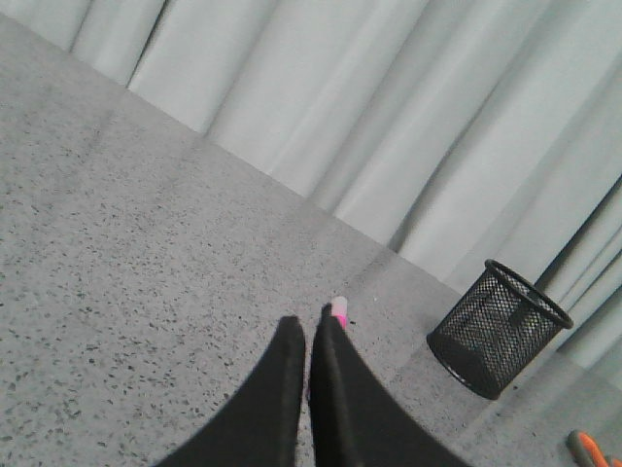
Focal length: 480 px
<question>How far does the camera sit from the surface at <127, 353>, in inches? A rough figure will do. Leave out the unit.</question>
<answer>9</answer>
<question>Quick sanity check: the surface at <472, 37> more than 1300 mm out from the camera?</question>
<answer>no</answer>
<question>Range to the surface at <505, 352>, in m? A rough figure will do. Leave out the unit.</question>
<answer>0.42</answer>
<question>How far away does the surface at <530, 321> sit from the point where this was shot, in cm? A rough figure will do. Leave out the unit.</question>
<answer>40</answer>
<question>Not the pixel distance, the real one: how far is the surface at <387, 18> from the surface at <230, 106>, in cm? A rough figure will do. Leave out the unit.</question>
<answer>22</answer>
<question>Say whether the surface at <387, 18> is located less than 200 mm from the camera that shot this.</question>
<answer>no</answer>
